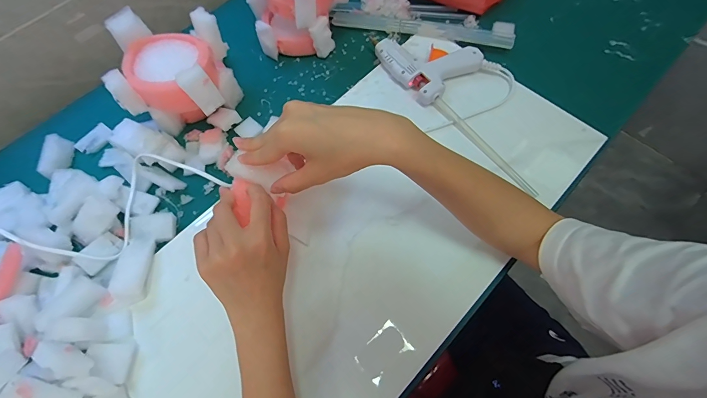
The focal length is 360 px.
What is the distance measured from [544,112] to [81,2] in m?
0.71

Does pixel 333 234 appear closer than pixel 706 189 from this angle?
Yes

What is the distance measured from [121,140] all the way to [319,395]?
393 mm

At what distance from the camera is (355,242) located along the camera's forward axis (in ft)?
1.36

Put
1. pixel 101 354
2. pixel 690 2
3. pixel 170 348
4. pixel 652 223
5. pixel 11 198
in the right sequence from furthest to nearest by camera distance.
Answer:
pixel 652 223 → pixel 690 2 → pixel 11 198 → pixel 170 348 → pixel 101 354

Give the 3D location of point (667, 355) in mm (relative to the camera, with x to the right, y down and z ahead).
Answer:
(199, 99, 227)

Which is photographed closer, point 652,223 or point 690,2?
point 690,2

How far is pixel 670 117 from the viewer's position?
1.13 metres

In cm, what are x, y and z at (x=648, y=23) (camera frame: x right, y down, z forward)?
(44.4, -26.3, 53.9)

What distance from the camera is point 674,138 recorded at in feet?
3.86

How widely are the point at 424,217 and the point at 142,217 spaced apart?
340 millimetres

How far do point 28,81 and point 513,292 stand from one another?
2.795 ft

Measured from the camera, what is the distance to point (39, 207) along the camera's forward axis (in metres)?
0.42

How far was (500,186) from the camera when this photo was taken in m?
0.33

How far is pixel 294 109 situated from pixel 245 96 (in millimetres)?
280

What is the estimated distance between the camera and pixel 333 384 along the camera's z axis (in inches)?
14.03

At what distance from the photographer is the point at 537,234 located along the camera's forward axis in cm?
32.7

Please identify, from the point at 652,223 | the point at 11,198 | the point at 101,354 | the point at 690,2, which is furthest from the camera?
the point at 652,223

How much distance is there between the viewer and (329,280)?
1.298 ft

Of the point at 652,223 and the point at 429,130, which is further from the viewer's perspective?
the point at 652,223

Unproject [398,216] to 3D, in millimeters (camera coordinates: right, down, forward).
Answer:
(53, 21, 422)

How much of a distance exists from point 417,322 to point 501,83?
0.34 metres

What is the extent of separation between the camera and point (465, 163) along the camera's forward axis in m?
0.31
